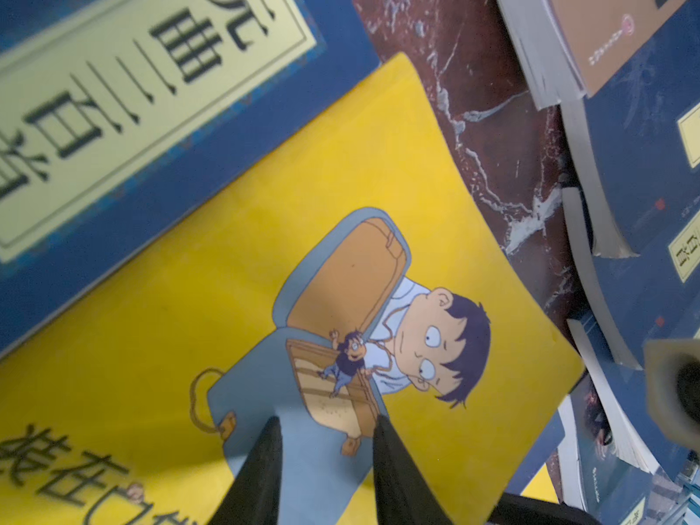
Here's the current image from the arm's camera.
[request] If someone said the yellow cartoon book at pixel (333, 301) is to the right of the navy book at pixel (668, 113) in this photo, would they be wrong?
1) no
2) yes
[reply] 2
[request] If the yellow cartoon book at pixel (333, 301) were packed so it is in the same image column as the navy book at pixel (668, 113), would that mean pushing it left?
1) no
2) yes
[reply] 1
